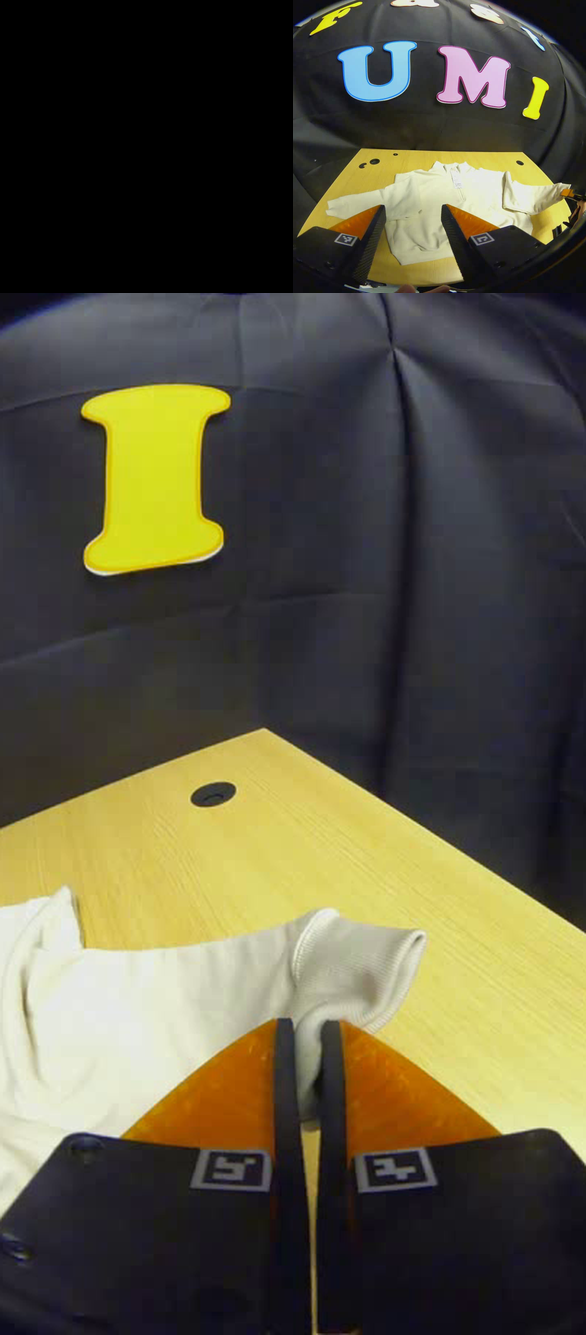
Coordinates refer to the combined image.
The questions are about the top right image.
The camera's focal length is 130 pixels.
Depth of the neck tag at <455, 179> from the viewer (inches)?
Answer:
21.1 inches.
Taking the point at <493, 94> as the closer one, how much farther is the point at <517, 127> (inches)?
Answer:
6.0 inches.
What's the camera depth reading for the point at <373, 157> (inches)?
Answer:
25.1 inches.
